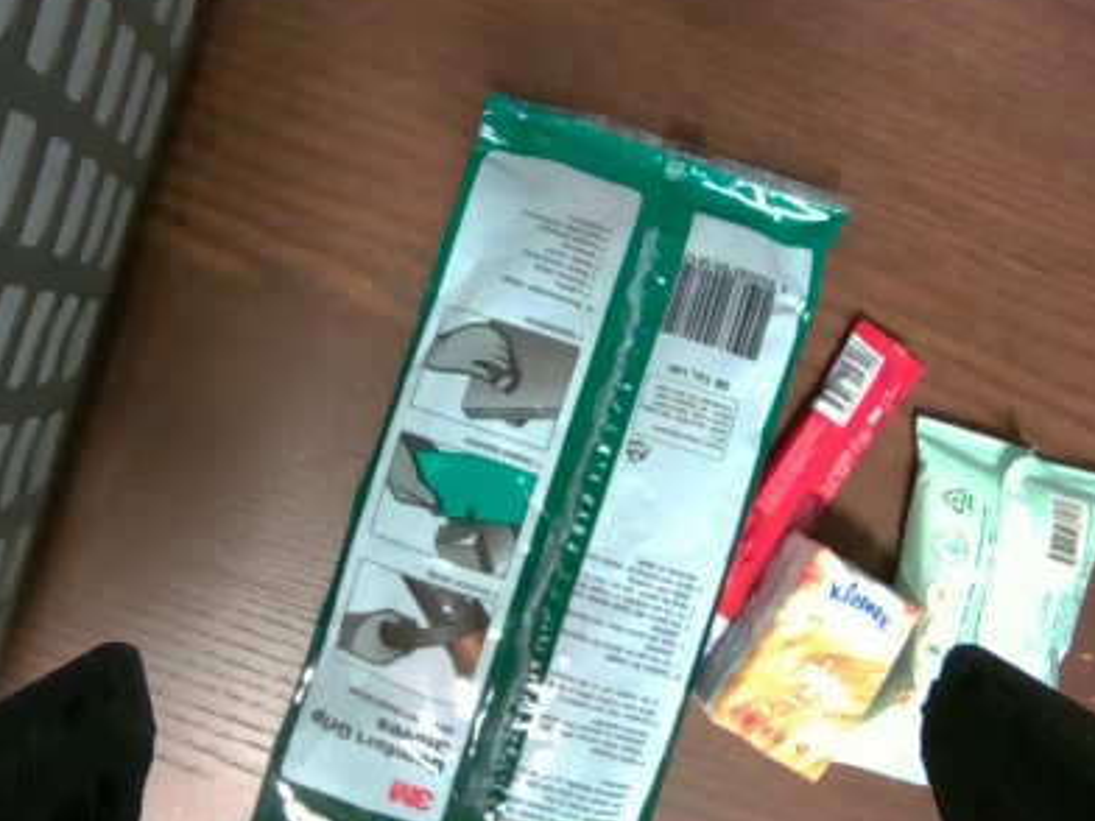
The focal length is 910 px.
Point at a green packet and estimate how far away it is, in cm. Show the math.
Location: (624, 289)
Edges: (367, 477), (715, 590)
Apparent span = √((715 - 367)² + (590 - 477)²) = 366 px
True span ≈ 13.0 cm
Distance from the camera = focal length × true span / apparent span = 910 × 13.0 / 366 = 32.3 cm
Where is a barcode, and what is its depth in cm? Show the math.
Location: (724, 302)
Edges: (676, 291), (766, 321)
Apparent span = √((766 - 676)² + (321 - 291)²) = 95 px
True span ≈ 3.4 cm
Distance from the camera = focal length × true span / apparent span = 910 × 3.4 / 95 = 32.6 cm
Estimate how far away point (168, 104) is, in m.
0.295
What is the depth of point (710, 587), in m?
0.325
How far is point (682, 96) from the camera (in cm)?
34.7
